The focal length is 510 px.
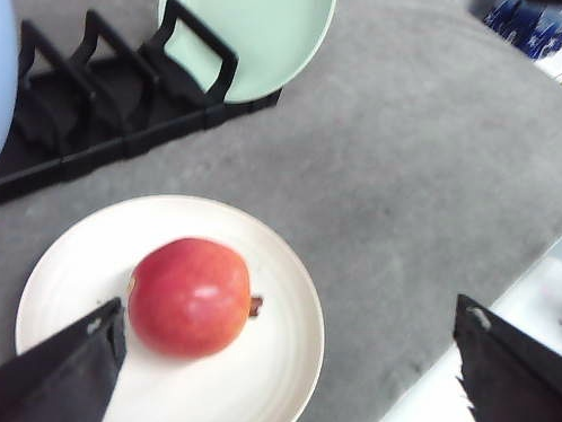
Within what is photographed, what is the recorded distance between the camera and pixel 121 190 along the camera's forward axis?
1.444 ft

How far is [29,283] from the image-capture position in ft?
1.115

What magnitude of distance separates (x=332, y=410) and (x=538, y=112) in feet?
1.950

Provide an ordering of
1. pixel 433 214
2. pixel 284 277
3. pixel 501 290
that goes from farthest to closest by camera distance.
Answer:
pixel 433 214, pixel 501 290, pixel 284 277

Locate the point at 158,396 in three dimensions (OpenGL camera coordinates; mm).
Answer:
(-78, -119, -337)

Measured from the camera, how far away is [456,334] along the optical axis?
125 millimetres

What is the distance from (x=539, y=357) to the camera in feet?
0.317

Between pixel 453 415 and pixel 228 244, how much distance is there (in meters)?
0.218

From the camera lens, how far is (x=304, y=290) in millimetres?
403

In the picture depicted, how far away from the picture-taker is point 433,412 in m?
0.395

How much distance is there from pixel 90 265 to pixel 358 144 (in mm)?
323

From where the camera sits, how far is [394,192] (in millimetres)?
543

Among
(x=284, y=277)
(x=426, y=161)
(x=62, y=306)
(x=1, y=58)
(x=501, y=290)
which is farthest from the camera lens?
(x=426, y=161)

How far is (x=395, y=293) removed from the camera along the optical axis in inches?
17.96

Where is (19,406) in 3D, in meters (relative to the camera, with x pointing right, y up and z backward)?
(-0.041, -0.031, -0.084)

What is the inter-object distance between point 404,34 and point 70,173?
575 millimetres

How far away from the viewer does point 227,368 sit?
36.3 cm

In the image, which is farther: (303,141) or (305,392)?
(303,141)

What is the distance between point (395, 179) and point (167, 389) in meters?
0.329

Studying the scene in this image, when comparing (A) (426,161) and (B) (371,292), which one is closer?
(B) (371,292)

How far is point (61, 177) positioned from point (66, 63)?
91mm

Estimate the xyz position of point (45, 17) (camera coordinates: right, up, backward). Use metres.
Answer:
(-0.256, 0.211, -0.557)

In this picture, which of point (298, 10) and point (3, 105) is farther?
point (298, 10)
